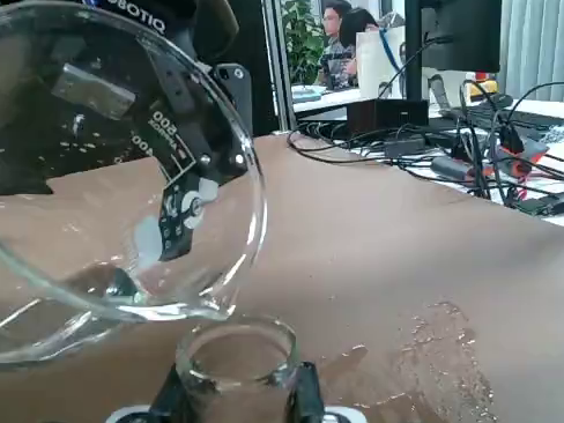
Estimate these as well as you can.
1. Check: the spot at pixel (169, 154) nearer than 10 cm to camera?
No.
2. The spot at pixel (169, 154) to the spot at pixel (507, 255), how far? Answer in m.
I'd say 0.381 m.
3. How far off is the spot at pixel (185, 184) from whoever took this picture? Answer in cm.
Roughly 23.6 cm.
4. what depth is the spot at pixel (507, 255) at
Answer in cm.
Somewhere near 46.8 cm.
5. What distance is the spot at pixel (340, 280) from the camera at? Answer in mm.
Around 462 mm.
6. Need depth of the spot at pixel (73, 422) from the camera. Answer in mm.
Depth: 306 mm.
